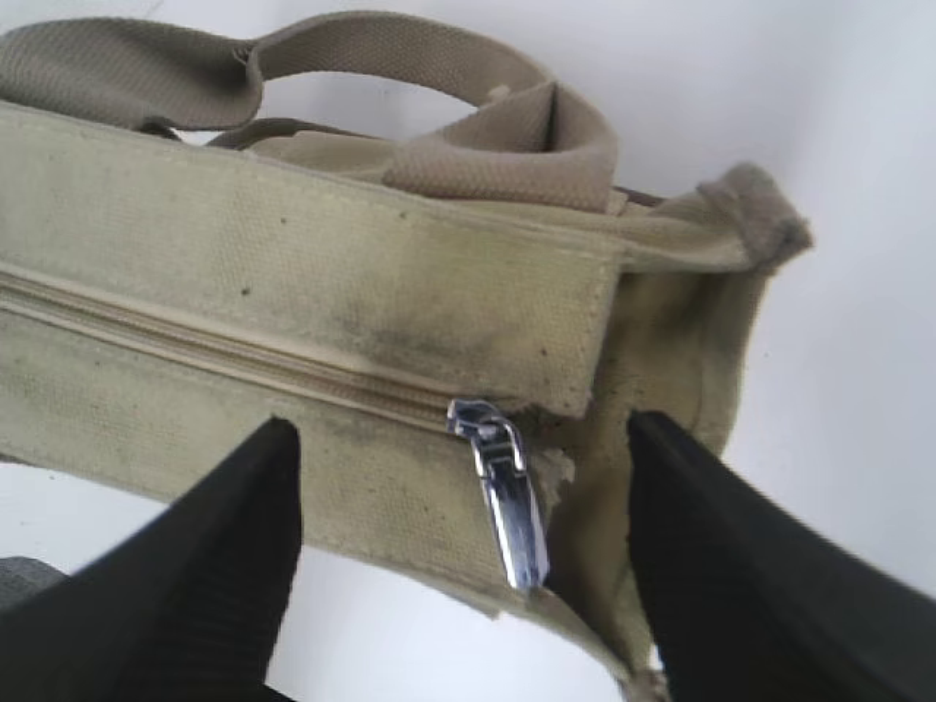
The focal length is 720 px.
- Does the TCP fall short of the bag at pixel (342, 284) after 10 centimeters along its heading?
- no
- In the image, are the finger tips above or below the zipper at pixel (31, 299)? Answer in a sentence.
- In the image, the finger tips are below the zipper at pixel (31, 299).
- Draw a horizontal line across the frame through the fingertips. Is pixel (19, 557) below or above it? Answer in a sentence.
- In the frame, pixel (19, 557) is below the fingertips.
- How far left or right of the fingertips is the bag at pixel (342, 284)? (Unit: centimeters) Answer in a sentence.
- The off-center distance of the bag at pixel (342, 284) from the gripper centerline is 2.5 centimeters left.
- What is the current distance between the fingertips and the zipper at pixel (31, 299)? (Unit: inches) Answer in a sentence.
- The zipper at pixel (31, 299) lies roughly 4.8 inches from the fingertips.
